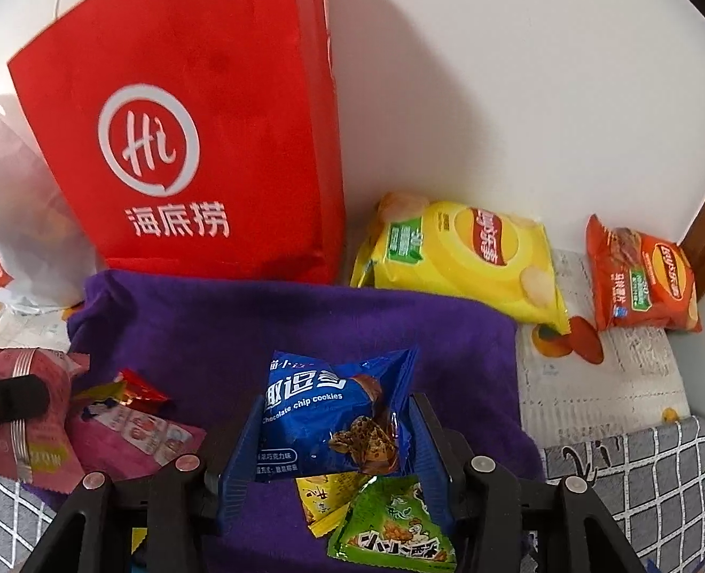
Operator: Tell me: pixel (x=558, y=237) or pixel (x=489, y=467), which is nearer the camera?
Robot: Checking pixel (x=558, y=237) against pixel (x=489, y=467), the one with less depth is pixel (x=489, y=467).
Operator: Tell me: pixel (x=226, y=318) or pixel (x=562, y=487), which is nearer the camera?
Robot: Checking pixel (x=226, y=318) against pixel (x=562, y=487), the one with less depth is pixel (x=562, y=487).
Operator: Tell me: pixel (x=547, y=537) or pixel (x=131, y=116), which is nearer the camera?
Robot: Checking pixel (x=547, y=537) against pixel (x=131, y=116), the one with less depth is pixel (x=547, y=537).
Operator: Estimate the distance between the camera and pixel (x=333, y=538). [cm]
Robot: The camera is separated from pixel (x=333, y=538) by 14.6 centimetres.
Operator: Using depth, how far is pixel (x=562, y=487) from pixel (x=226, y=318) (cm)?
Robot: In the real scene, pixel (x=562, y=487) and pixel (x=226, y=318) are separated by 24.7 centimetres, point to point.
